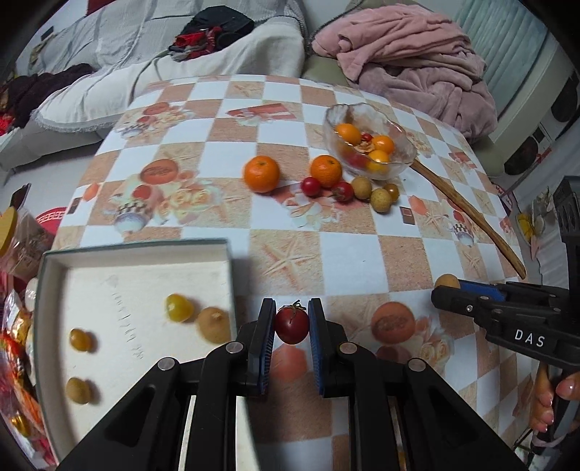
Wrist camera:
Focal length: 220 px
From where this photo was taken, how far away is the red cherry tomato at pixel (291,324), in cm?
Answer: Looks like 10.5 centimeters.
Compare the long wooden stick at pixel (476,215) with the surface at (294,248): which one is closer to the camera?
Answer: Going with the surface at (294,248).
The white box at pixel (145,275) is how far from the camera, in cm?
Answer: That's 16.5 centimeters.
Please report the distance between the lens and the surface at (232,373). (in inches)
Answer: Its depth is about 2.6 inches.
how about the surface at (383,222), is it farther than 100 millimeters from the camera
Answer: Yes.
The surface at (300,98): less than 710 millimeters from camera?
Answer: Yes.
